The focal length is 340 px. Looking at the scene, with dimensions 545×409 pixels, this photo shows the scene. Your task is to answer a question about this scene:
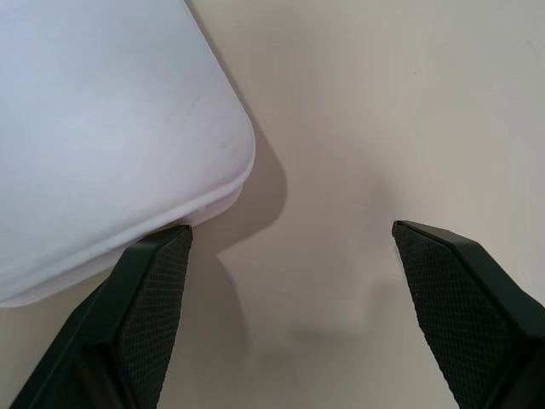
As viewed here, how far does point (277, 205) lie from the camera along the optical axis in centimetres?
11.3

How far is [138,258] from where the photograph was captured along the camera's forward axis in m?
0.071

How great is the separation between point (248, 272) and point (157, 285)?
0.040 m

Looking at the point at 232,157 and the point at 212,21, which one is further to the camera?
the point at 212,21

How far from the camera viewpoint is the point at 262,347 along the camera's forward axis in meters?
0.100

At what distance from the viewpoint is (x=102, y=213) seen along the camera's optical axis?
79 millimetres

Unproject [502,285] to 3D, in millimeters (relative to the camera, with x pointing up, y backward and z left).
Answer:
(-15, -63, -44)

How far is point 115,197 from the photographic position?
0.080 meters

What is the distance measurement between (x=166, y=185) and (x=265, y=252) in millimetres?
41

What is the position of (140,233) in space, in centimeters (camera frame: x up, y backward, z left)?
(-0.7, -7.8, 3.0)

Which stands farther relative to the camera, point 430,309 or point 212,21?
point 212,21

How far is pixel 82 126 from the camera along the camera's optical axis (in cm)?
8.3

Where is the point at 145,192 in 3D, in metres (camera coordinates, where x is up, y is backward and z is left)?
(0.003, -0.081, 0.030)

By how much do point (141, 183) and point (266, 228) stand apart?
0.044 meters

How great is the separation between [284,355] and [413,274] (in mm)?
44

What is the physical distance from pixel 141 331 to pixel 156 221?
2.6 cm

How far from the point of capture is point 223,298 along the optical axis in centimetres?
10.3

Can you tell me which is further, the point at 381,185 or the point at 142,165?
the point at 381,185

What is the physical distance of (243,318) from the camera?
0.334 ft

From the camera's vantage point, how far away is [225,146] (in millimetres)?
88
